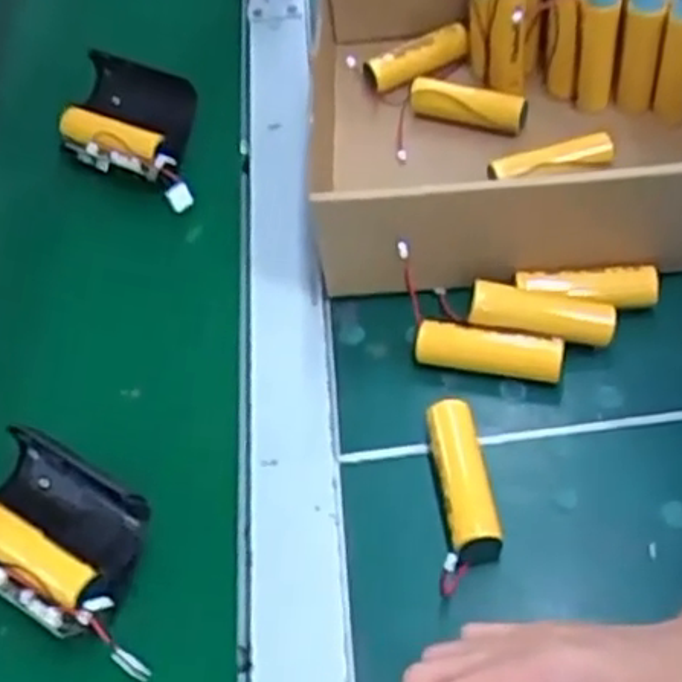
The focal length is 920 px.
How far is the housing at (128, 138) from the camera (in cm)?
56.0
